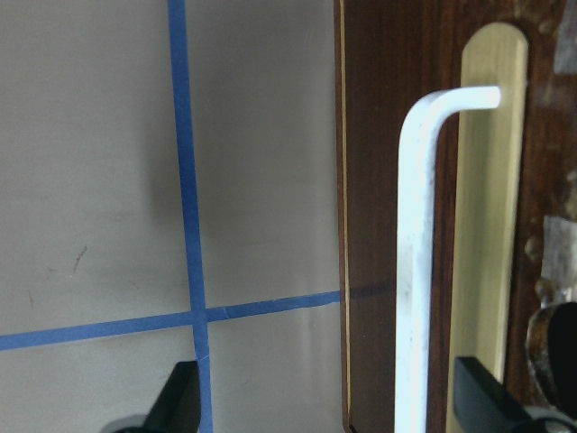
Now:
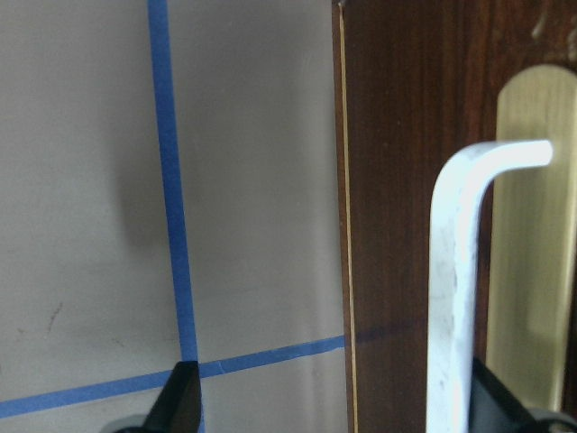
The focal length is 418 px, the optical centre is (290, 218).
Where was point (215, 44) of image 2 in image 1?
[225, 17]
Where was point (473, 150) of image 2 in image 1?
[433, 95]
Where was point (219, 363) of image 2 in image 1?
[224, 309]
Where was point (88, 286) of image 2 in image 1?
[110, 232]
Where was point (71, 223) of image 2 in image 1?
[96, 175]
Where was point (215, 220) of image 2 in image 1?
[223, 178]
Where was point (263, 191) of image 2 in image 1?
[267, 154]
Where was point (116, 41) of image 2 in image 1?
[138, 13]
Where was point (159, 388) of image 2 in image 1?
[170, 328]
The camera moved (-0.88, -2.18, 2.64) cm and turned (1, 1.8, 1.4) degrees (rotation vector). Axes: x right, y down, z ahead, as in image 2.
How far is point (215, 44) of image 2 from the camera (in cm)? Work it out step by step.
Same point in image 1: (225, 17)
Lens distortion: small
Without the rotation = (225, 17) rotated by (-1, -1.8, -1.4) degrees = (207, 27)
Shift in y = 27 - 44 = -17 px
Pixels from centre = 27 - 218 = -191 px
Depth = (focal length * move down - pixels from centre * move ahead) / shift = (418 * (-2.18) - (-191) * 2.64) / (-17) = (-911.24 - (-504.24)) / (-17) = -407 / (-17) = 23.9 cm
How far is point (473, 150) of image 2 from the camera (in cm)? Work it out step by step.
Same point in image 1: (433, 95)
Lens distortion: small
Without the rotation = (433, 95) rotated by (-1, -1.8, -1.4) degrees = (415, 101)
Shift in x = 415 - 473 = -58 px
Pixels from centre = 415 - 290 = 125 px
Depth = (focal length * move right - pixels from centre * move ahead) / shift = (418 * (-0.88) - 125 * 2.64) / (-58) = (-367.84 - 330) / (-58) = -697.84 / (-58) = 12.0 cm
